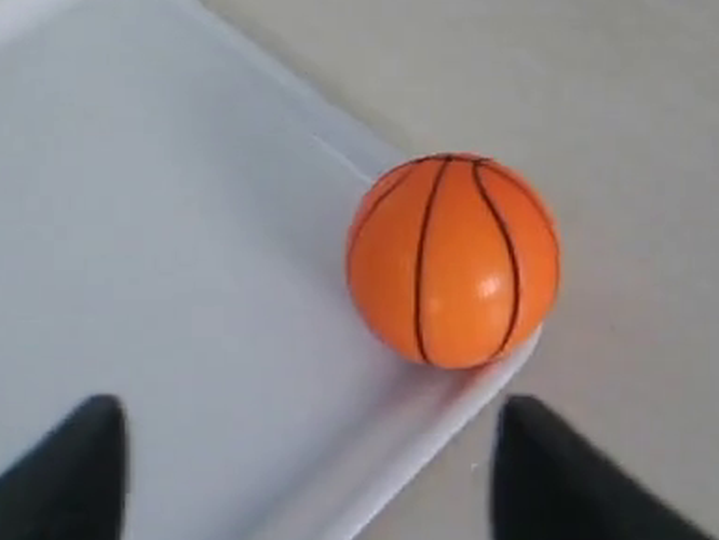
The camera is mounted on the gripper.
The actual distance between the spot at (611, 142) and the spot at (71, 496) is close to 26 cm.
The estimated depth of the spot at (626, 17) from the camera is 35 cm.
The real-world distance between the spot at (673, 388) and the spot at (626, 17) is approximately 16 cm.
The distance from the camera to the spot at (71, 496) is 9 cm.
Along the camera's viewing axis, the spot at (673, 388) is 27 cm out.
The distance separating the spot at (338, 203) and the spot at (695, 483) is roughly 14 cm.
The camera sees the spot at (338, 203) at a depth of 31 cm.
